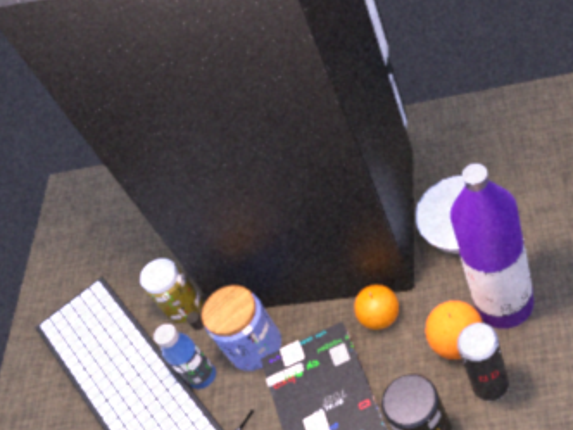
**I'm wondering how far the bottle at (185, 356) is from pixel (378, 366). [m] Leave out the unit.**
0.28

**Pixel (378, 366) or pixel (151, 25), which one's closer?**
pixel (151, 25)

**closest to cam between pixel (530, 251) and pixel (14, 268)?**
pixel (530, 251)

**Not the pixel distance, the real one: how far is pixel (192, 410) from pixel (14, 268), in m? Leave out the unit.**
1.33

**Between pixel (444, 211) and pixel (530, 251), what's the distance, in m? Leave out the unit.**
0.16

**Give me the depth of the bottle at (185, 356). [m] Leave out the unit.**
1.25

